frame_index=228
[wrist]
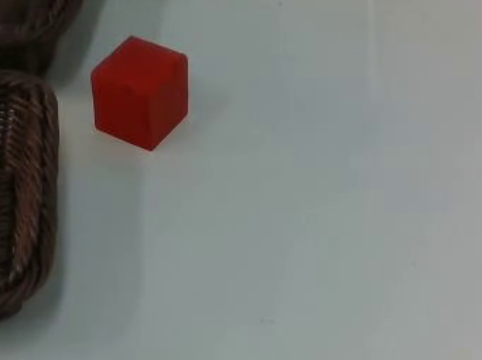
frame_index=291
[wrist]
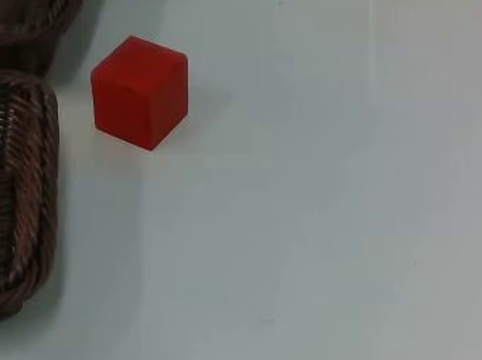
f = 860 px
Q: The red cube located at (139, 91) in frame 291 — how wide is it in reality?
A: 74 mm
